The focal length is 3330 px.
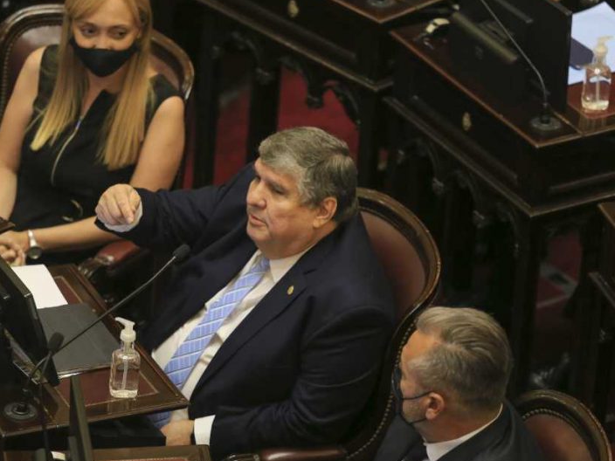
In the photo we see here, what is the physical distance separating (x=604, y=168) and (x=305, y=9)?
1.51 m

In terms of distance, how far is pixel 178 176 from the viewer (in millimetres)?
8871

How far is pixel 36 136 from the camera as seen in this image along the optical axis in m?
8.90

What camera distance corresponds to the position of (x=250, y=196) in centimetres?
748

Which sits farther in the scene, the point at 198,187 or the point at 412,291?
the point at 198,187

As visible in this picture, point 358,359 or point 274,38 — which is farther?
point 274,38

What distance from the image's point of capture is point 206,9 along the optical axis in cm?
1032

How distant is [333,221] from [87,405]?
81cm

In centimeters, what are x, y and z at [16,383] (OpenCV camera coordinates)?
(-61, 32, 698)

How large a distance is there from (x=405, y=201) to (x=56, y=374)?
318 cm

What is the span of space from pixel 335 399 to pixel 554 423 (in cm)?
75

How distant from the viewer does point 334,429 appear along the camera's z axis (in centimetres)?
729

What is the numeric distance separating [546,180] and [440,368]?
2246mm

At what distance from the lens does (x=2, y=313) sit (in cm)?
688

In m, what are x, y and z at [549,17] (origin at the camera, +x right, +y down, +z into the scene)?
(0.59, -0.52, 8.15)

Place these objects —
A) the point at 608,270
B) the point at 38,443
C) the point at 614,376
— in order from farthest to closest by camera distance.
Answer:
the point at 614,376 > the point at 608,270 > the point at 38,443

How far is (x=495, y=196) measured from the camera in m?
8.78

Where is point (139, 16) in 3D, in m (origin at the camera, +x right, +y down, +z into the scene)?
(-0.44, -0.56, 8.65)

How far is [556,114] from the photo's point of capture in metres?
8.48

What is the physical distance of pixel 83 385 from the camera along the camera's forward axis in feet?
23.4

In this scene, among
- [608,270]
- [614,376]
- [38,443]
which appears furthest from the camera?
[614,376]

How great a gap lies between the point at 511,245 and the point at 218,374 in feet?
8.29
